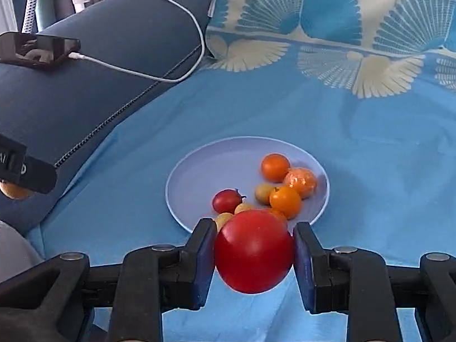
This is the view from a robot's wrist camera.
Operator: If the black phone were pushed straight away from the red tomato at (255, 248), which way would it move from the camera's view, left or right?
Robot: Left.
Operator: If the red tomato at (255, 248) started tipping sideways toward the black phone, which side of the red tomato at (255, 248), left or right as the camera sees it, would need a brace?
Robot: Left.
Operator: Pulling a blind down over this picture from the top, which disappears first: the black phone or the red tomato at (255, 248)?
Robot: The black phone.
Operator: Suppose both were swapped for identical balls at the same spots. Which ball would appear larger, the black phone or the red tomato at (255, 248)?
Robot: The red tomato.
